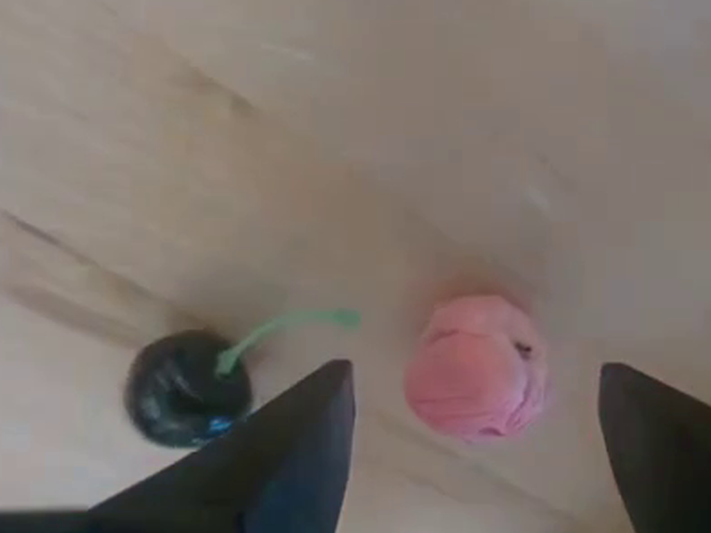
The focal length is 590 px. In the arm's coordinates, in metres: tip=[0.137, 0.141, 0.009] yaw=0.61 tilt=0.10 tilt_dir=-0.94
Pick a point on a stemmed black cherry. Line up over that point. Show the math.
Stemmed black cherry: at (189, 389)
Going straight down, the gripper lands at: (488, 375)
Error right in the picture: about -0.060 m
Error up in the picture: about -0.008 m
Picture right, in the arm's axes = (cos(yaw), sin(yaw)) = (cos(0.61), sin(0.61)) = (0.820, 0.573)
Picture up, in the arm's axes = (-sin(yaw), cos(yaw)) = (-0.573, 0.820)
Move = error right * picture right + error up * picture up = -0.060 * (0.820, 0.573) + (-0.008) * (-0.573, 0.820) = (-0.045, -0.041) m
New position = tip + move = (0.137, 0.141) + (-0.045, -0.041) = (0.092, 0.100) m
Distance to move = sqrt((-0.045)^2 + (-0.041)^2) = 0.061 m
Lined up before the move (within 0.02 m)? 0.061 >= 0.02, so no
